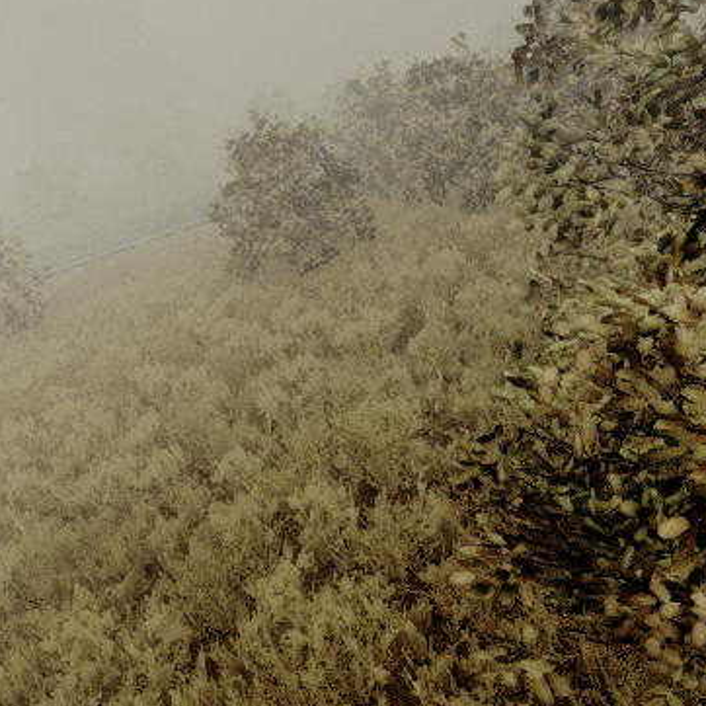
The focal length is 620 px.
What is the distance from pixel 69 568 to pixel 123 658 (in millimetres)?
1241

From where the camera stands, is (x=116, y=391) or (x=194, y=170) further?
(x=194, y=170)

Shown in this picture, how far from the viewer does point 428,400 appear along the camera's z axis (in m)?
6.82

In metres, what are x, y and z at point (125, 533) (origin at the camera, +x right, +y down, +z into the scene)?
(-1.90, 1.47, 5.28)

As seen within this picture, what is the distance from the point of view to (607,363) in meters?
2.16

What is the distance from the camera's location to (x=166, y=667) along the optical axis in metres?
4.37

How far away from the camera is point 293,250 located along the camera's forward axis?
39.6 ft

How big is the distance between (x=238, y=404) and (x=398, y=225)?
604 cm

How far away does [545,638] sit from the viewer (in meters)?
4.09

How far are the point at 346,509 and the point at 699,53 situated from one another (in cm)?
425

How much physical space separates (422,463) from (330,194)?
6.13 metres

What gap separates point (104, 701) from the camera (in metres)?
4.57

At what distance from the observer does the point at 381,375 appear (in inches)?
296

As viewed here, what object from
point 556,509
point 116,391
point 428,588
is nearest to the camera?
point 556,509

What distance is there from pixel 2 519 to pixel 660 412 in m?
6.37

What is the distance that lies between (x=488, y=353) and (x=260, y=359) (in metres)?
3.17

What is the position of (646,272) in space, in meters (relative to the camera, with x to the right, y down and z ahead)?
(1.37, -0.41, 3.13)

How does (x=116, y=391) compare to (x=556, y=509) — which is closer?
(x=556, y=509)

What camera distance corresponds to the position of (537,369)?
9.91ft

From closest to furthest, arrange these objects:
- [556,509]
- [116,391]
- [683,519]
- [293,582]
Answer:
[683,519] → [556,509] → [293,582] → [116,391]

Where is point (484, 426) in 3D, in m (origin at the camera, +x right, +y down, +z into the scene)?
(0.73, 0.39, 3.82)

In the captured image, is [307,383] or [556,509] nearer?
[556,509]

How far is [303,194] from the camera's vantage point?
1064cm
